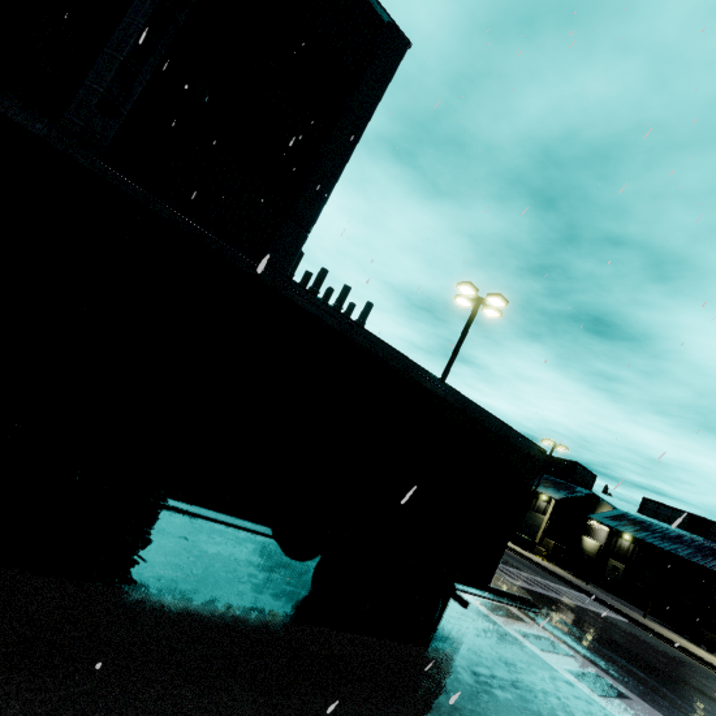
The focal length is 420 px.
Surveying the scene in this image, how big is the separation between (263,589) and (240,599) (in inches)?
26.4

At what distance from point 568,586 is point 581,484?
64.0 feet

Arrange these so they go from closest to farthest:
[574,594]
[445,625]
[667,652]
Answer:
1. [445,625]
2. [667,652]
3. [574,594]

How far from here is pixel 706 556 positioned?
35.6 metres

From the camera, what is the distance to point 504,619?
1104 centimetres

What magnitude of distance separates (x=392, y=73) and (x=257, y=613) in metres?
15.9

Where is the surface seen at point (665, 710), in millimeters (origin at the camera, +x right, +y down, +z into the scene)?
(7585, 8754, 9982)

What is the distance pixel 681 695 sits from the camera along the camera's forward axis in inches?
482

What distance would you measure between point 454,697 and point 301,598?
15.1 ft

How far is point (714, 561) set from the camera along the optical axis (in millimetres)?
34750

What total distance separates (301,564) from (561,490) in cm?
4149

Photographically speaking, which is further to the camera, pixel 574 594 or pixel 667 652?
pixel 574 594

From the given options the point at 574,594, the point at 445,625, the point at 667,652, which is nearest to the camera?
the point at 445,625

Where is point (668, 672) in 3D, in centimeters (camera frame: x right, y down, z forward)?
(1131, 1157, 1485)

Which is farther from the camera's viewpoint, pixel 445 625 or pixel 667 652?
pixel 667 652

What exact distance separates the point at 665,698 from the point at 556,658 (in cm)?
433

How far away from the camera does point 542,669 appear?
27.9 feet

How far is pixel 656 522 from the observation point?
141ft

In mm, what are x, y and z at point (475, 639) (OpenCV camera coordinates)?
(2405, 5850, 8323)

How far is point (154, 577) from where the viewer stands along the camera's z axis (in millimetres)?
4940

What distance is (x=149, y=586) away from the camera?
15.4ft

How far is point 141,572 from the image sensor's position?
16.1ft
